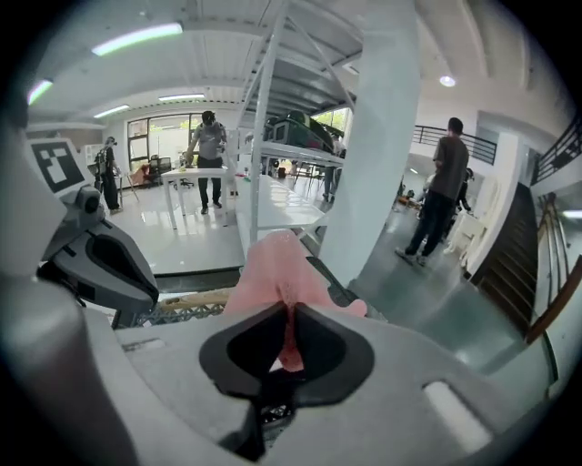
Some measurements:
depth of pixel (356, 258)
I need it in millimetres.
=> Approx. 794 mm.
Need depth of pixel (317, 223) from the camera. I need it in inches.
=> Approx. 34.2 in.
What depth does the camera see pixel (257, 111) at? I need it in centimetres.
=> Approx. 41.7 cm.
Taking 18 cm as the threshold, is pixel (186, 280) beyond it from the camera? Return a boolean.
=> True
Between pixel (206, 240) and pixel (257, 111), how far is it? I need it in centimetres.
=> Approx. 157.4 cm.
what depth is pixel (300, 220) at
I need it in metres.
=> Approx. 0.882 m.
